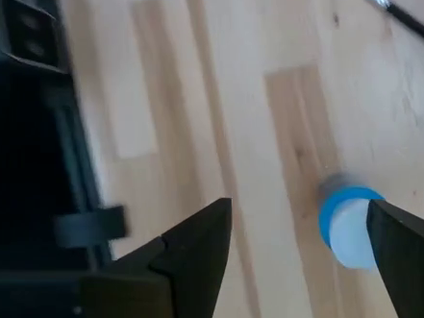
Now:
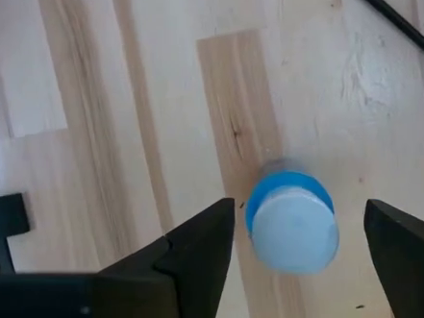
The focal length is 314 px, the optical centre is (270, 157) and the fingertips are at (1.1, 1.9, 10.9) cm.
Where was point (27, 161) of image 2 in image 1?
[127, 180]
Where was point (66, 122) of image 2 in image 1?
[157, 148]
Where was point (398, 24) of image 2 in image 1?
out of view
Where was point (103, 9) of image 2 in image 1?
[188, 56]
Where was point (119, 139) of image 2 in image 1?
[200, 162]
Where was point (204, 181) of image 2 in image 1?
[272, 196]
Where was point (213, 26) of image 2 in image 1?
[278, 61]
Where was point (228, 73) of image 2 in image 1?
[291, 101]
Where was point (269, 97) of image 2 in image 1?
[328, 121]
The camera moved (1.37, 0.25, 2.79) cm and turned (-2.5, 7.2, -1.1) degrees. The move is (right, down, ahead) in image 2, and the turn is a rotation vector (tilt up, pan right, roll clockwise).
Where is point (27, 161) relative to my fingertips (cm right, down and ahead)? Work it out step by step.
Same point in image 1: (127, 180)
Lens distortion: small
Corrected for the turn = (127, 180) rotated by (2.5, -7.2, 1.1) degrees = (76, 164)
Disparity in x = 76 - 27 = 49 px
Pixels from centre = 76 - 270 = -194 px
Depth = (focal length · move right - pixels from centre · move ahead) / disparity = (314 · 1.37 - (-194) · 2.79) / 49 = (430.18 - (-541.26)) / 49 = 971.44 / 49 = 19.8 cm
Right of the camera ≈ -15.6 cm
Down from the camera ≈ 0.3 cm
From the fingertips = (right, down, depth) - fingertips = (-15.6, 0.3, 19.8) - (1.1, 1.9, 10.9) = (-16.7, -1.6, 8.9) cm
Between the fingers? no
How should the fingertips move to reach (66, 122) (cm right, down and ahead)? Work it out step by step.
Same point in image 1: (157, 148)
Lens distortion: small
Corrected for the turn = (157, 148) rotated by (2.5, -7.2, 1.1) degrees = (110, 131)
Disparity in x = 110 - 66 = 44 px
Pixels from centre = 110 - 270 = -160 px
Depth = (focal length · move right - pixels from centre · move ahead) / disparity = (314 · 1.37 - (-160) · 2.79) / 44 = (430.18 - (-446.4)) / 44 = 876.58 / 44 = 19.9 cm
Right of the camera ≈ -13.1 cm
Down from the camera ≈ -2.3 cm
From the fingertips = (right, down, depth) - fingertips = (-13.1, -2.3, 19.9) - (1.1, 1.9, 10.9) = (-14.2, -4.2, 9.0) cm
Between the fingers? no
